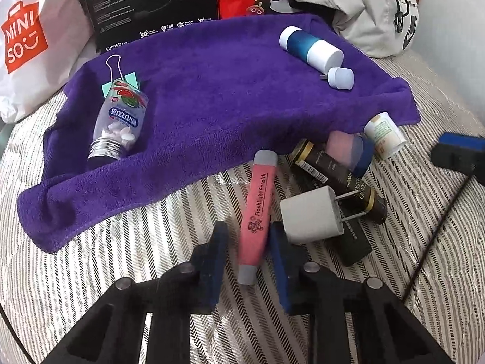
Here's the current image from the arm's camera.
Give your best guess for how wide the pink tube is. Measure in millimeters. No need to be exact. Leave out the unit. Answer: 16
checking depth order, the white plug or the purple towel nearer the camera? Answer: white plug
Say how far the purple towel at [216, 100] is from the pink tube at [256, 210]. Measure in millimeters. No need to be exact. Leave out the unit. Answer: 111
